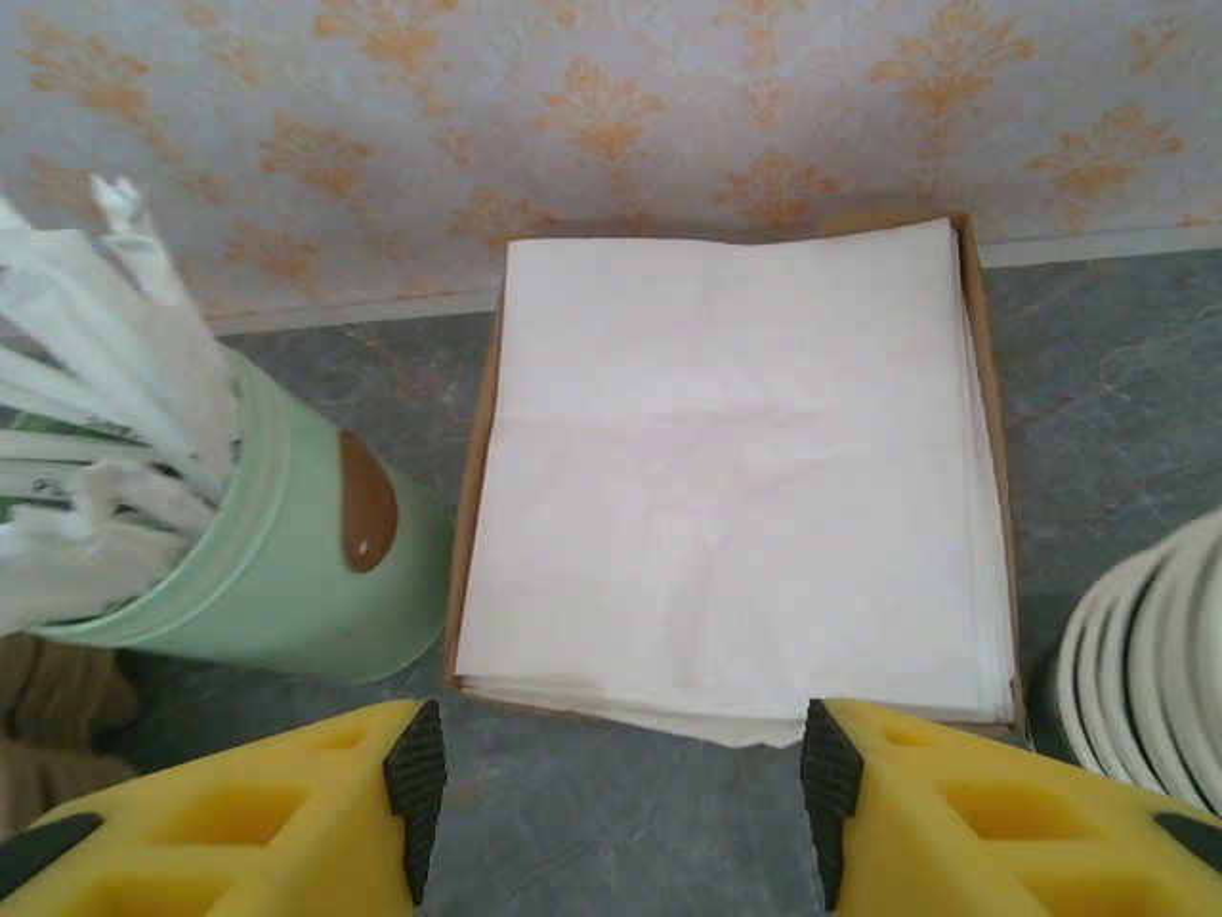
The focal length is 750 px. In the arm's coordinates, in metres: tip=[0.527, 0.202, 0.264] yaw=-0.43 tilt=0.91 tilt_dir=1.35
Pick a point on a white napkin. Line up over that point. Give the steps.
White napkin: at (739, 516)
Going straight down, the gripper lands at: (773, 775)
Error right in the picture ≈ -0.002 m
Error up in the picture ≈ 0.095 m
Picture right, in the arm's axes = (cos(yaw), sin(yaw)) = (cos(-0.43), sin(-0.43)) = (0.909, -0.417)
Picture up, in the arm's axes = (-sin(yaw), cos(yaw)) = (0.417, 0.909)
Move = error right * picture right + error up * picture up = -0.002 * (0.909, -0.417) + 0.095 * (0.417, 0.909) = (0.038, 0.087) m
Target = tip + move = (0.527, 0.202) + (0.038, 0.087) = (0.565, 0.289) m
Distance to move = sqrt(0.038^2 + 0.087^2) = 0.095 m
Lined up to begin with (within 0.02 m)? 0.095 >= 0.02, so no
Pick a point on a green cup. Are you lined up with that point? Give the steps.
Green cup: at (316, 574)
Going straight down, the gripper lands at: (773, 775)
Error right in the picture ≈ -0.148 m
Error up in the picture ≈ 0.066 m
Picture right, in the arm's axes = (cos(yaw), sin(yaw)) = (cos(-0.43), sin(-0.43)) = (0.909, -0.417)
Picture up, in the arm's axes = (-sin(yaw), cos(yaw)) = (0.417, 0.909)
Move = error right * picture right + error up * picture up = -0.148 * (0.909, -0.417) + 0.066 * (0.417, 0.909) = (-0.107, 0.122) m
Target = tip + move = (0.527, 0.202) + (-0.107, 0.122) = (0.420, 0.324) m
Distance to move = sqrt((-0.107)^2 + 0.122^2) = 0.162 m
Lined up (within 0.02 m)? 0.162 >= 0.02, so no
